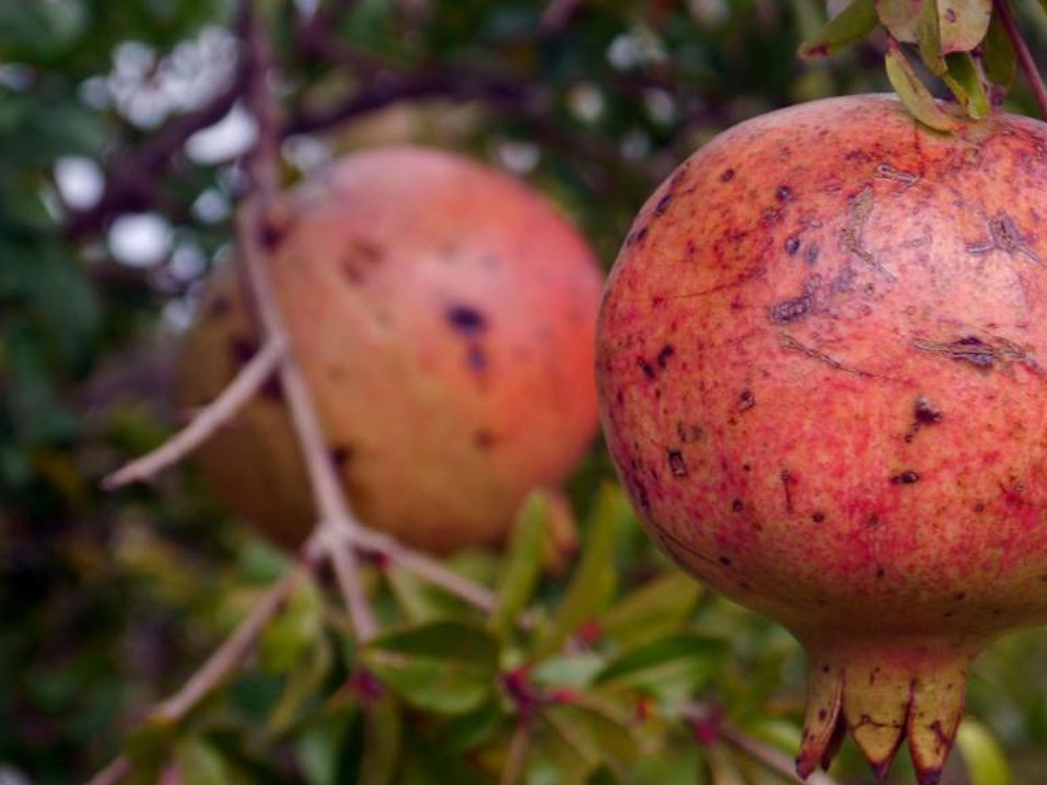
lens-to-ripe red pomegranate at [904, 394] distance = 0.329 m
